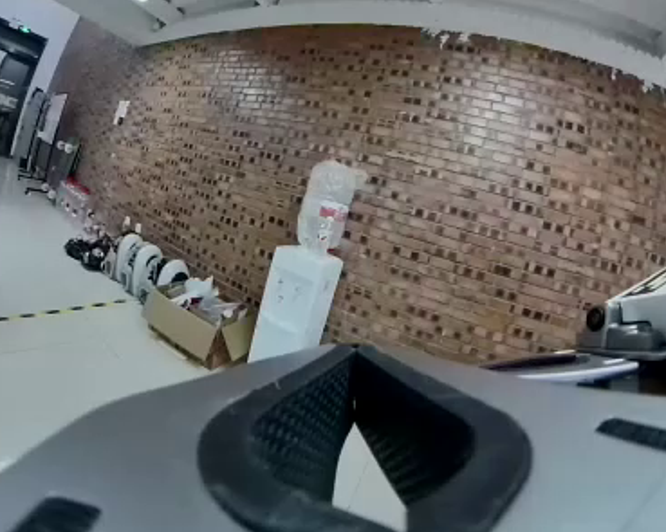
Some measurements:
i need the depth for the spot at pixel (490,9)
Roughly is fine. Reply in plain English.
It's 1.1 meters away.
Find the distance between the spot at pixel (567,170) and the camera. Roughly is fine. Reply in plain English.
Looks like 1.1 meters.
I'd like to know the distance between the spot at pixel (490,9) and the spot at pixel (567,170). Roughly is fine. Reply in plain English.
~1.2 meters
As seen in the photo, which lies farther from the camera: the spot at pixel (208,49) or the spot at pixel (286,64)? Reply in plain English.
The spot at pixel (208,49) is the farther one.
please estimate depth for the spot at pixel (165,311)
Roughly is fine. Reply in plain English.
1.6 meters from the camera.
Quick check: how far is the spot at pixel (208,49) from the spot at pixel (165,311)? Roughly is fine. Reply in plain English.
Best guess: 2.3 meters.
